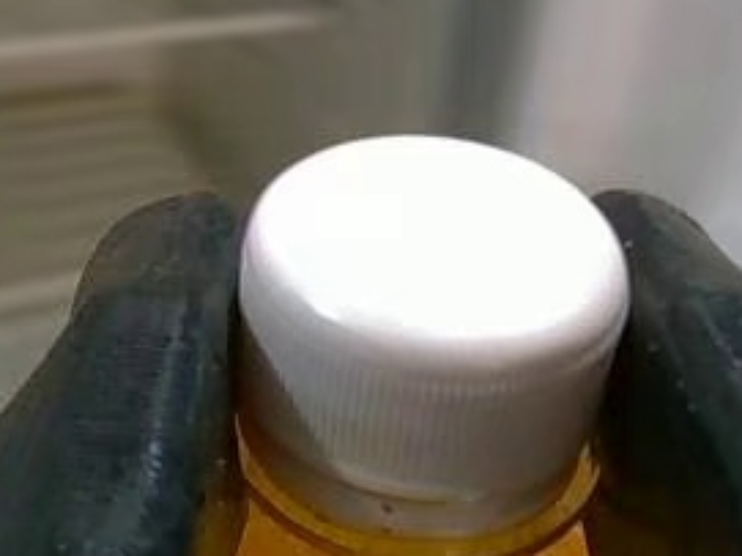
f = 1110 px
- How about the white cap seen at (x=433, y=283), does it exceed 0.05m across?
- No.
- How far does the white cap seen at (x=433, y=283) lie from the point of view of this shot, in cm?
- 7.5cm.
